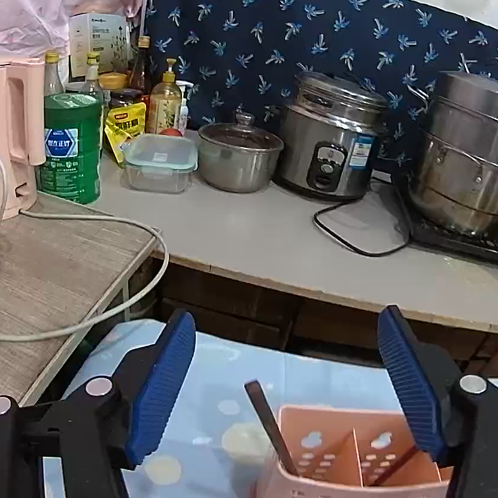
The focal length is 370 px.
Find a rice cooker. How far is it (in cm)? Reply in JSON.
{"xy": [331, 130], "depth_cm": 76.1}
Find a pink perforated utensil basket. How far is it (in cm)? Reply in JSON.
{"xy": [341, 449], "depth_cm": 25.1}
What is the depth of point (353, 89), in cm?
77.0
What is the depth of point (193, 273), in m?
0.674
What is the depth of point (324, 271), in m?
0.594
